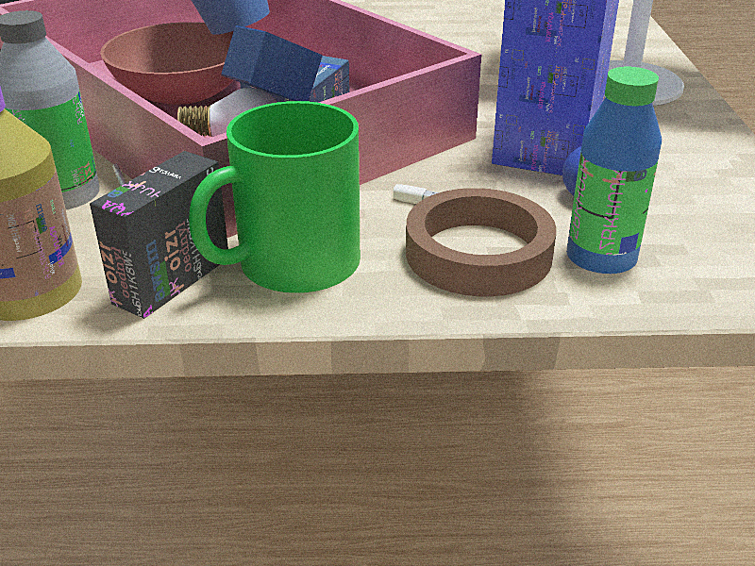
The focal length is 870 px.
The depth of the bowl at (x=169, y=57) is 856 millimetres.
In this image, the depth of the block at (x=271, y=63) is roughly 665 millimetres.
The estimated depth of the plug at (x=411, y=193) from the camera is 653 millimetres.
